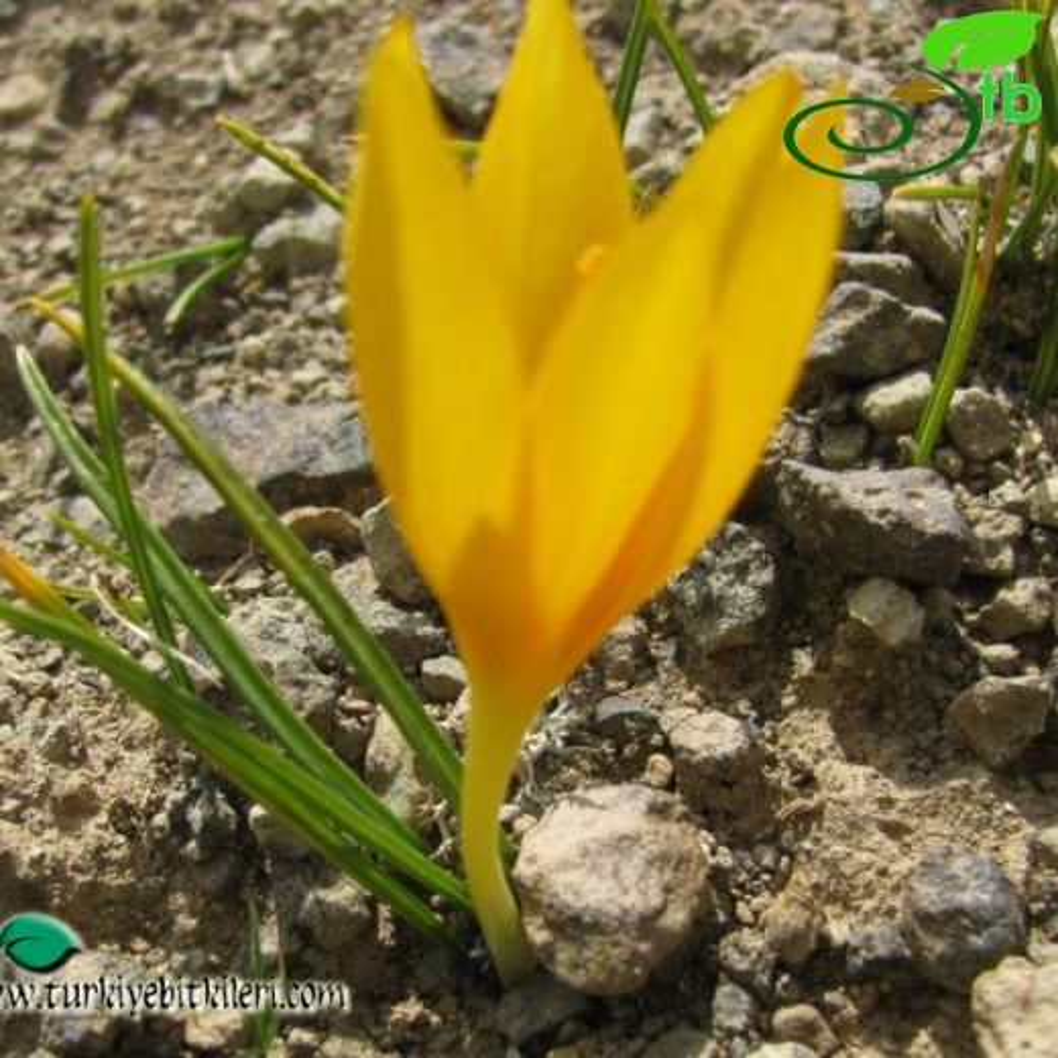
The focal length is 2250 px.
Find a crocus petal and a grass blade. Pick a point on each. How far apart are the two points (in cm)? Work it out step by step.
Crocus petal: pixel (428, 322), depth ≈ 11.6 cm
Grass blade: pixel (210, 619), depth ≈ 15.0 cm
Gap in the image plane ≈ 2.3 cm
Depth gap = 15.0 − 11.6 = 3.4 cm
Total distance = √(gap in the image plane² + depth gap²) = √(2.3² + 3.4²) = 4.1 cm
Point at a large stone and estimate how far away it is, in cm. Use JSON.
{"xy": [267, 462], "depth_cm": 19.1}
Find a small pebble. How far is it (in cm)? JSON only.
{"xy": [961, 916], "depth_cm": 14.7}
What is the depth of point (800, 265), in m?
0.118
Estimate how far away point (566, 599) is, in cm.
12.2
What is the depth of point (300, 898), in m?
0.157
